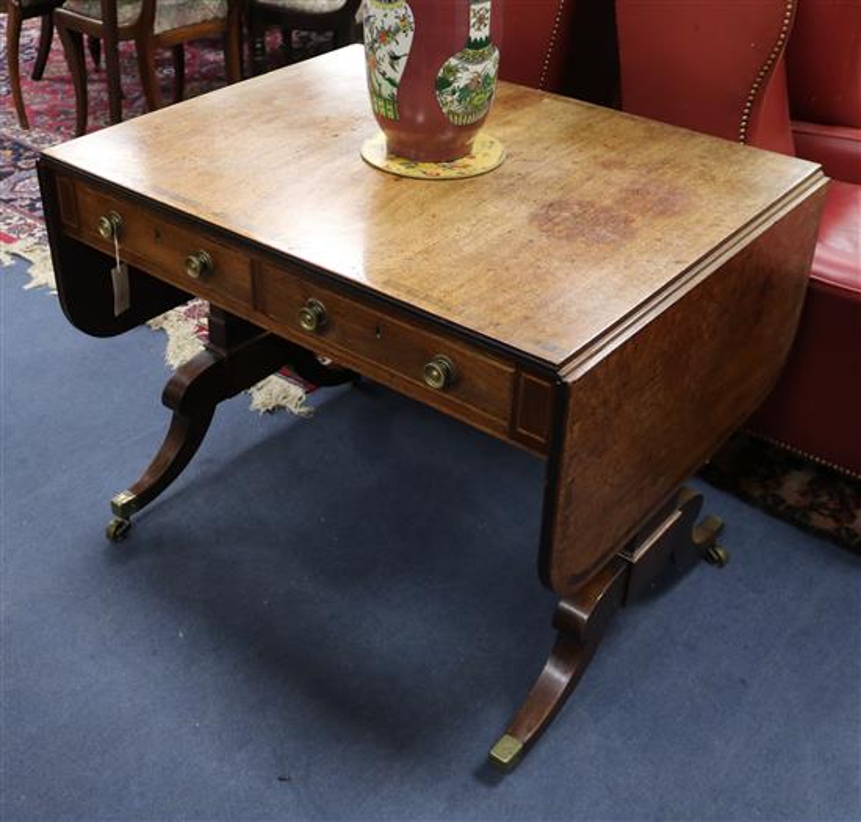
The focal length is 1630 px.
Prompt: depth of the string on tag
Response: 7.3 ft.

